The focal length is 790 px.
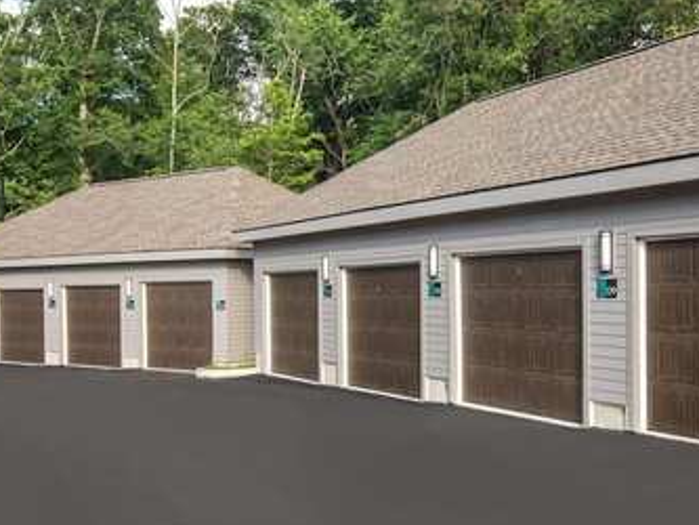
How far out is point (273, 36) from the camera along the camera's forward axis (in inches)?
1786

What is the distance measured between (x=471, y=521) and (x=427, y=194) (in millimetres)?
7926

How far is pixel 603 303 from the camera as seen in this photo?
10262mm

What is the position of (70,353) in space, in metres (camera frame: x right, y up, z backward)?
(-7.95, -2.62, -24.21)

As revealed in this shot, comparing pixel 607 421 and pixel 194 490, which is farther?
pixel 607 421

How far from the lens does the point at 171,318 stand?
2165 centimetres

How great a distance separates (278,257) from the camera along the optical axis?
1880cm

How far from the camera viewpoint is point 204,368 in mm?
19987

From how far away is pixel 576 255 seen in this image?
427 inches

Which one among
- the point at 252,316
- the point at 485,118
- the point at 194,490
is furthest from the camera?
the point at 252,316

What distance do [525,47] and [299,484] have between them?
28.2 meters

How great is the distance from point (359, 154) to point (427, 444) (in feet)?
106

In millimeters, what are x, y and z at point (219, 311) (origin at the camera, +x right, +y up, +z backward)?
(-3192, -1227, -20482)

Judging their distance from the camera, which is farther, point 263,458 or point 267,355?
point 267,355

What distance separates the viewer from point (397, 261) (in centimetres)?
1460

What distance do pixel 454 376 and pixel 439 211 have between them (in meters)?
2.79

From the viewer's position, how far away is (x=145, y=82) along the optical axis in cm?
4688

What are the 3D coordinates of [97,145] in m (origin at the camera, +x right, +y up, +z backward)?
(-12.89, 6.07, -43.14)

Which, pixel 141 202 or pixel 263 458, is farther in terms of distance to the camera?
pixel 141 202

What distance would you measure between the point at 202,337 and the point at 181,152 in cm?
2313

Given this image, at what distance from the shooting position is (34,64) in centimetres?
4403

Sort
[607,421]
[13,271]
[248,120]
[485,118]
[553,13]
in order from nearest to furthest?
[607,421] < [485,118] < [13,271] < [553,13] < [248,120]

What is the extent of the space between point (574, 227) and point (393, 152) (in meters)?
9.06
